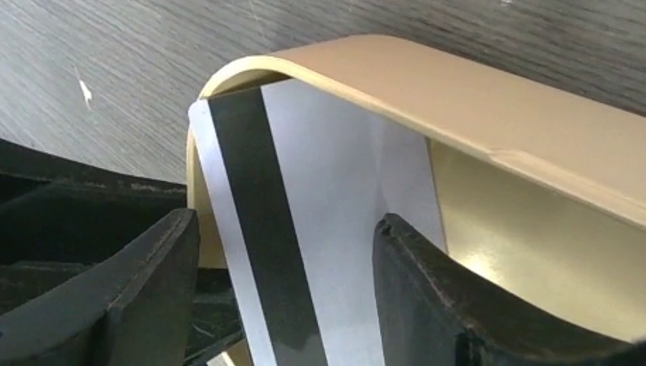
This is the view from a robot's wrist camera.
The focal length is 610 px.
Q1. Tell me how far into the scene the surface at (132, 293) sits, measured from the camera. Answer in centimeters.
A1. 9.3 cm

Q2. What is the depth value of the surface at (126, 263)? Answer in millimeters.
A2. 106 mm

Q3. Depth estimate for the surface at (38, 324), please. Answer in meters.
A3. 0.079 m

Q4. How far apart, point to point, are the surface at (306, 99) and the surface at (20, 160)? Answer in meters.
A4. 0.079 m

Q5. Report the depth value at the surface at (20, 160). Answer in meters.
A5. 0.157 m

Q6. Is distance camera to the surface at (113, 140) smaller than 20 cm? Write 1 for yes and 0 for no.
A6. 0

